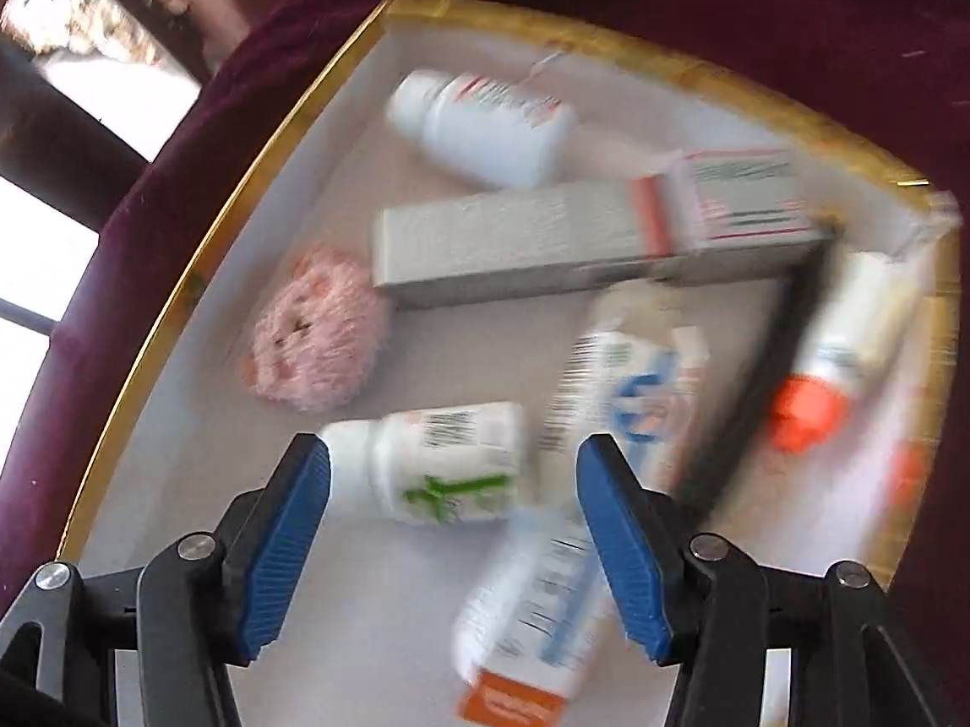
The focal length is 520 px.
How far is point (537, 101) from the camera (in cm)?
15.3
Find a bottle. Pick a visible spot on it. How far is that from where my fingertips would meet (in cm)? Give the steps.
Where the fingertips would meet: pixel (454, 460), depth ≈ 12.9 cm
Bottle: pixel (435, 463), depth ≈ 12.8 cm
Ahead = object depth − fingertip depth = 12.8 − 12.9 = -0.1 cm
Right of the fingertips ≈ -0.5 cm
Down from the fingertips ≈ 0.0 cm
Distance = √(ahead² + right² + down²) = √((-0.1)² + (-0.5)² + 0.0²) = 0.5 cm
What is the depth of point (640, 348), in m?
0.14
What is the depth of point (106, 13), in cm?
111.3
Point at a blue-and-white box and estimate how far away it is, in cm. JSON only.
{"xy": [625, 399], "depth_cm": 13.6}
